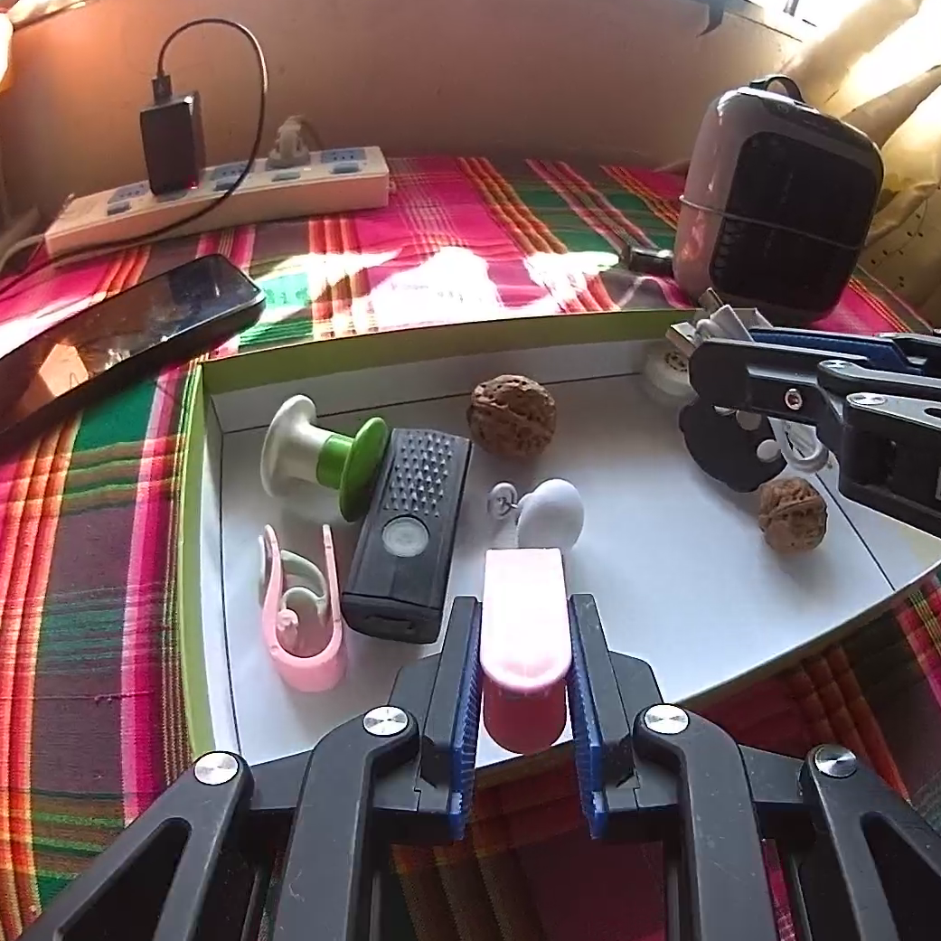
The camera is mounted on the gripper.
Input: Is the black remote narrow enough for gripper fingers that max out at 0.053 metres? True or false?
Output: true
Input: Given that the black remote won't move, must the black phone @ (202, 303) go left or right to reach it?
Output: right
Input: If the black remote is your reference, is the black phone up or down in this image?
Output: up
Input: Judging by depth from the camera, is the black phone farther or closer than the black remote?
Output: farther
